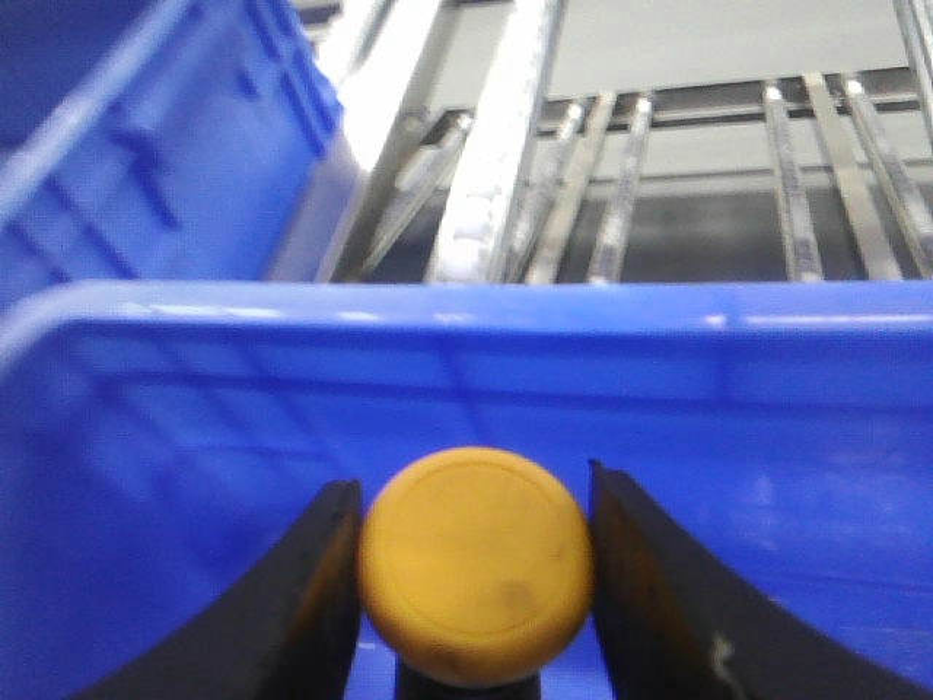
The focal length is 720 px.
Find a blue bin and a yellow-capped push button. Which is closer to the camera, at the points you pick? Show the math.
Blue bin: pixel (177, 416), depth: about 26.1 cm
Yellow-capped push button: pixel (477, 557), depth: about 10.9 cm
Depths: 10.9 < 26.1
Closer: yellow-capped push button
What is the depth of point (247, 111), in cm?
42.1
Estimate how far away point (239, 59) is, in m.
0.412
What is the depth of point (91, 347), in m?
0.231
